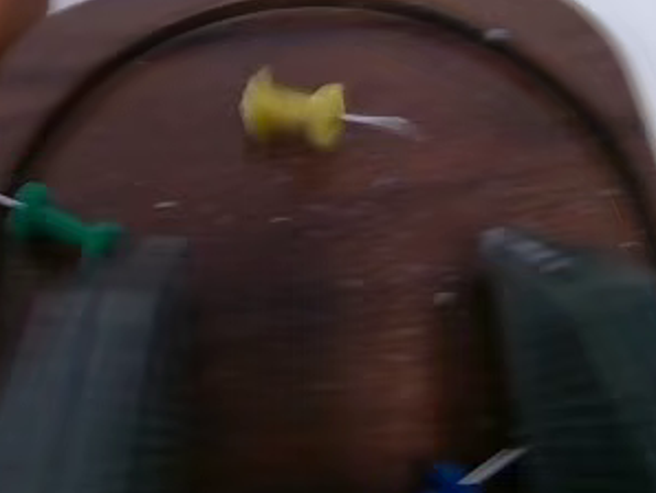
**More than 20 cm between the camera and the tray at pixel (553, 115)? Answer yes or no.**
No.

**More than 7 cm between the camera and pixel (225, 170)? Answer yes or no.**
Yes.

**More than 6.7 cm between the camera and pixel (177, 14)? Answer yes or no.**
Yes.

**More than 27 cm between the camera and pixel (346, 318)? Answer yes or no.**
No.

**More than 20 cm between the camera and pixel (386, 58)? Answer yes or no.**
No.

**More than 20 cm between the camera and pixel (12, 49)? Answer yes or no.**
No.

